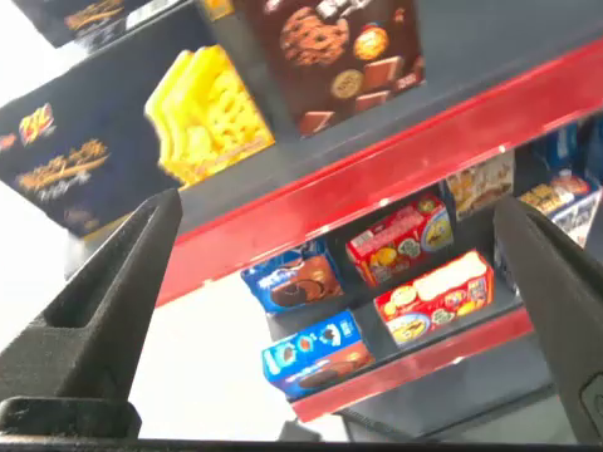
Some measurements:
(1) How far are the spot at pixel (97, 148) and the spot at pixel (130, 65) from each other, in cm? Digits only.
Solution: 5.7
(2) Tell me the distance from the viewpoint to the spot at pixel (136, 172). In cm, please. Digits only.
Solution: 25.8
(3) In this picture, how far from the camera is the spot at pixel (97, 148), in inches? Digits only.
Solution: 9.4
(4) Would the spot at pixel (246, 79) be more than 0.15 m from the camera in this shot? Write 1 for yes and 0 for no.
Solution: 1
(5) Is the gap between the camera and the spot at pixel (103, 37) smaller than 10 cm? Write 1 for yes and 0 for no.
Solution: 0
